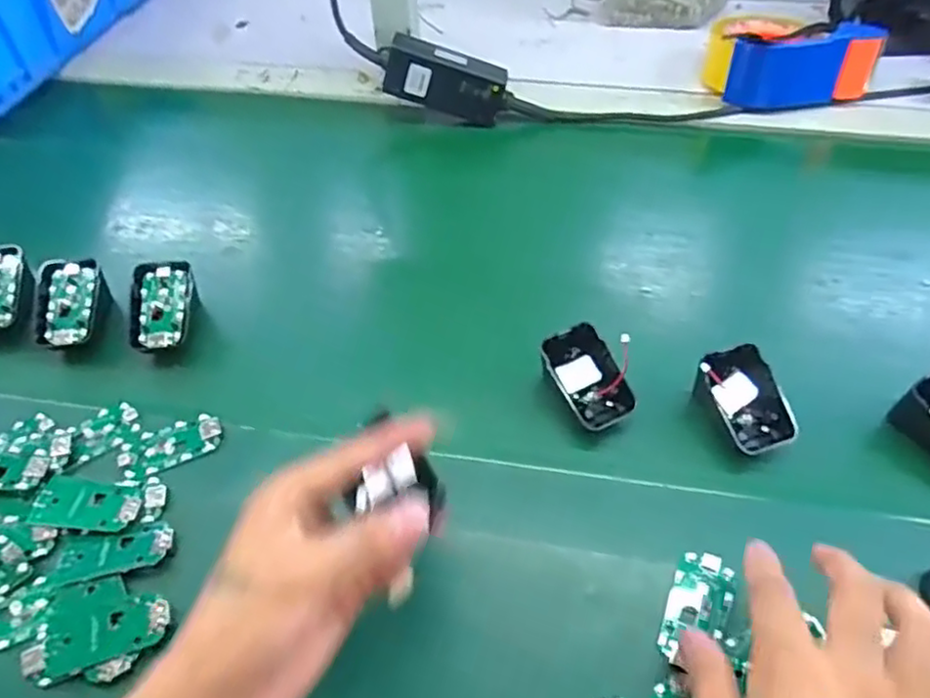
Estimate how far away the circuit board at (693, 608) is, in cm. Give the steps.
Endpoints: (703, 553), (674, 664)
True span ≈ 6.3 cm
Span in the image = √((703 − 674)² + (664 − 553)²) = 115 px
Focal length ≈ 650 px
Depth = focal length × true span / span in the image = 650 × 6.3 / 115 = 35.6 cm
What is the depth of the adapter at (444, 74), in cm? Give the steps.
Endpoints: (387, 62), (504, 102)
True span ≈ 11.9 cm
Span in the image = √((504 − 387)² + (102 − 62)²) = 124 px
Depth = focal length × true span / span in the image = 650 × 11.9 / 124 = 62.4 cm
